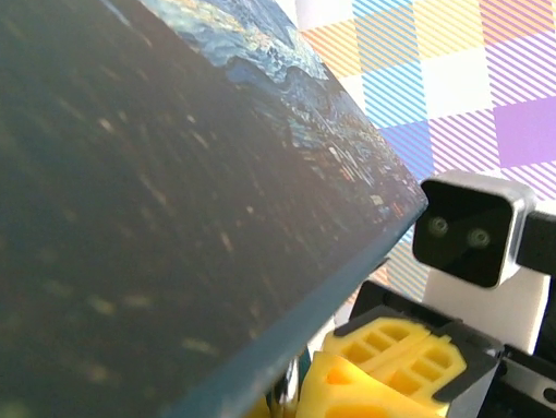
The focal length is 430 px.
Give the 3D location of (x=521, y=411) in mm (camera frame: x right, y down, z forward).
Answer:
(98, 81, 166)

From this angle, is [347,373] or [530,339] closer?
[347,373]

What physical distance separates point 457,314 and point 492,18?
1.842 ft

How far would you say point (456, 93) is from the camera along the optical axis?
62.1 cm

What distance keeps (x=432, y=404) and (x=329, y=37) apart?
64.2 cm

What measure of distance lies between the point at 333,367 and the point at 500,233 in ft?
0.372

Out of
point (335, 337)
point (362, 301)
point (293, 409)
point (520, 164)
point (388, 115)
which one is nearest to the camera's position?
point (293, 409)

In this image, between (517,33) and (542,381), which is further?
(517,33)

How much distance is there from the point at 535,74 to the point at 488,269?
53.9 centimetres

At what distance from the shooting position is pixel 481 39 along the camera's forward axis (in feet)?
2.004

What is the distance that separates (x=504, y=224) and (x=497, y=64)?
0.535 metres

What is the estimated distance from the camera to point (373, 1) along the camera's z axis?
658mm

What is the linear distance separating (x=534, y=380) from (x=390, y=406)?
13.2 cm

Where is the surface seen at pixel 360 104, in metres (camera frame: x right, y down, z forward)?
(0.127, -0.161, 0.665)

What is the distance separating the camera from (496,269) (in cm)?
16.9

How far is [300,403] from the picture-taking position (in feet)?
0.232

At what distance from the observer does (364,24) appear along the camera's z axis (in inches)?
26.09

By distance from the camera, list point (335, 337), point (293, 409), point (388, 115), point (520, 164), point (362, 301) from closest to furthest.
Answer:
1. point (293, 409)
2. point (335, 337)
3. point (362, 301)
4. point (520, 164)
5. point (388, 115)

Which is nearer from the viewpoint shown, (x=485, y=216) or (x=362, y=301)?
(x=485, y=216)

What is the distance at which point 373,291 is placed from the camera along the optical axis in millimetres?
209

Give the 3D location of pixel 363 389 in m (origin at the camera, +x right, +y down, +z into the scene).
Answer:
(0.016, 0.033, 0.076)

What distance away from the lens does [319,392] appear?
0.075 meters

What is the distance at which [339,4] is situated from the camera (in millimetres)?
675
